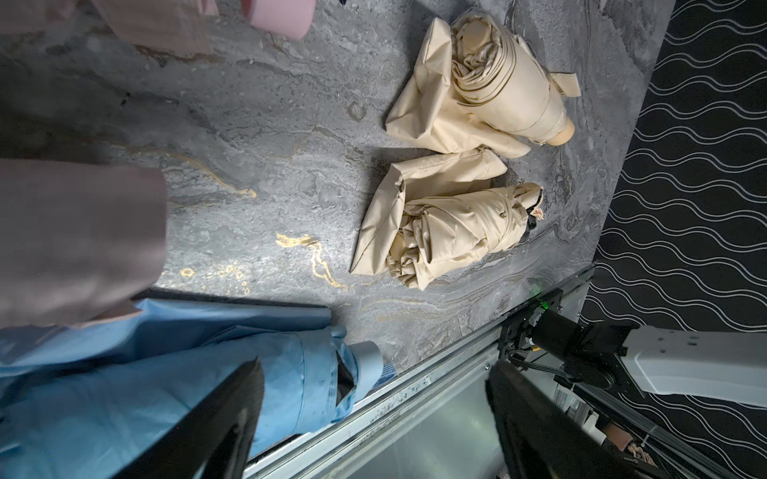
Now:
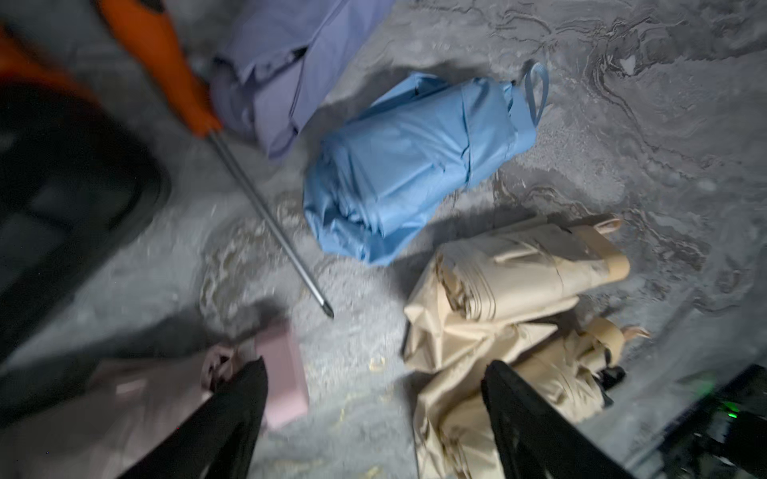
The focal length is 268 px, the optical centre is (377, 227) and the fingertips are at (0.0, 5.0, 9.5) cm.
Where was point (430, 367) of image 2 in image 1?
[415, 135]
